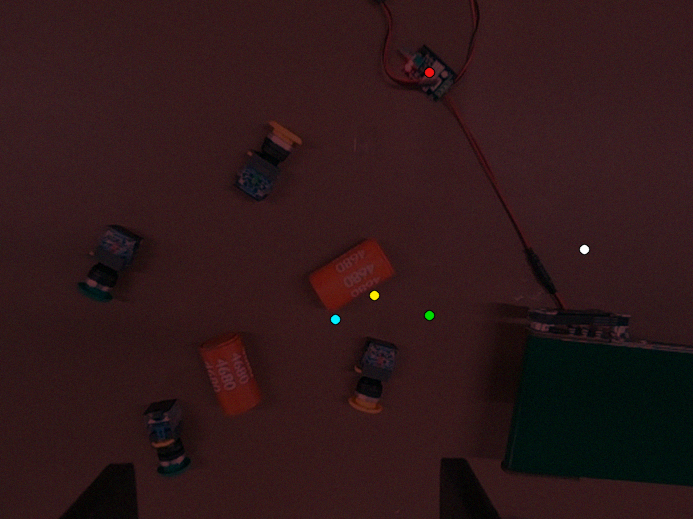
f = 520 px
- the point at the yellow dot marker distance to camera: 58 centimetres
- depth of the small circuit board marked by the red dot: 54 centimetres
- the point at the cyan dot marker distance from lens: 58 centimetres
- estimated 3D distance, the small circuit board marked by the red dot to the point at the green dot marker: 26 centimetres
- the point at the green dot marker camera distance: 59 centimetres
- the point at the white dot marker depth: 59 centimetres
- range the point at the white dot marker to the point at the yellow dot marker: 24 centimetres
